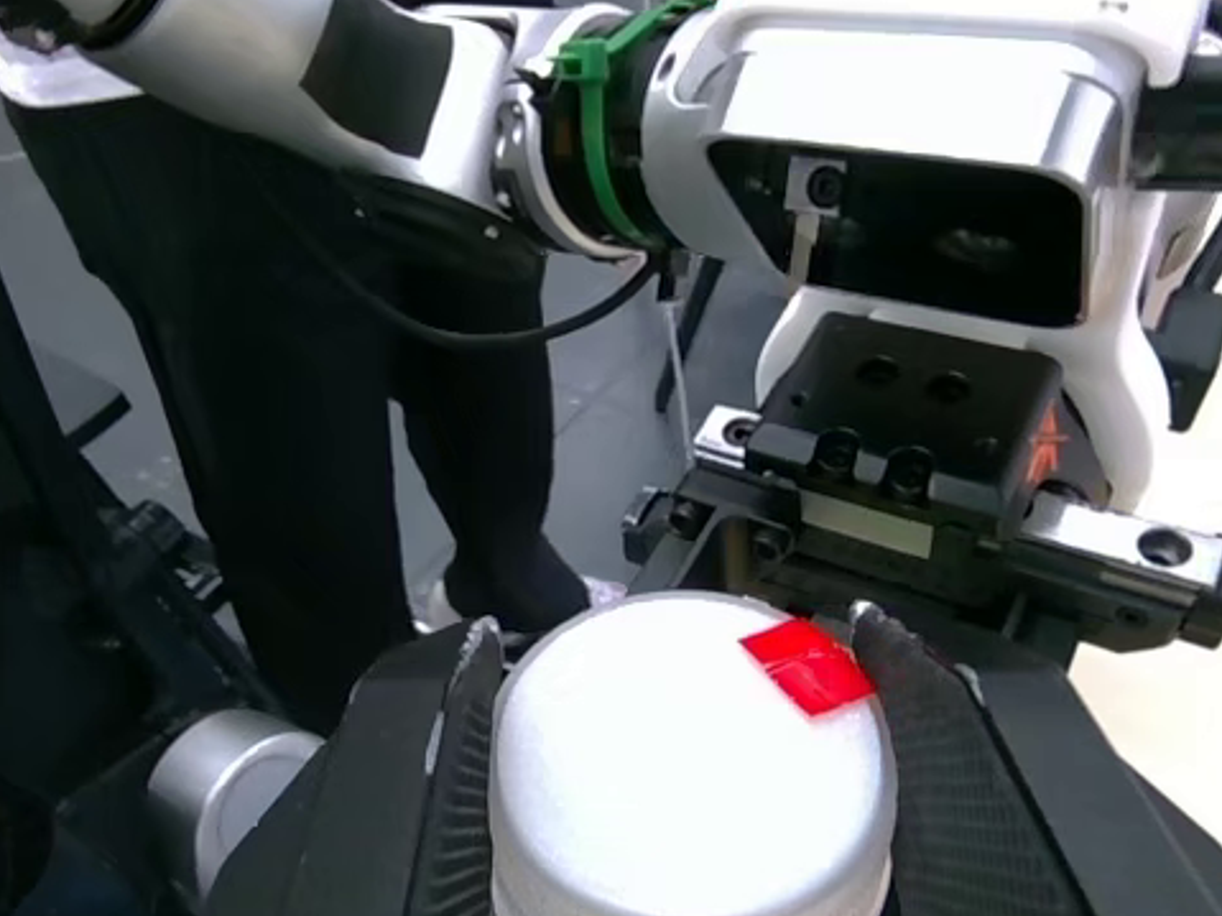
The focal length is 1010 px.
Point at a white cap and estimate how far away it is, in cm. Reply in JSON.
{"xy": [695, 825], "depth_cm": 8.3}
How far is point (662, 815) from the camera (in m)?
0.084
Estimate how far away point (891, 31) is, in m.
0.098
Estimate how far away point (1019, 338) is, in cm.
13.1
